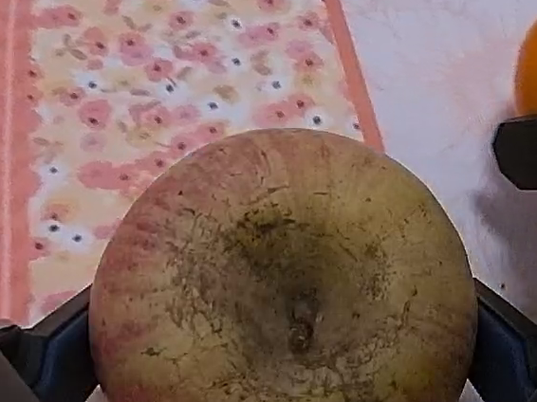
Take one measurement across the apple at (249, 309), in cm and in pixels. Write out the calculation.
Real size ≈ 6.6 cm
Edge pixels: (88, 309), (475, 309)
Size in pixels = 475 − 88 = 387 px
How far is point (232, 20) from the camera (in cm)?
24.2
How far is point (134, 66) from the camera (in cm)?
22.9
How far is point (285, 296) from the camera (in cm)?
11.0
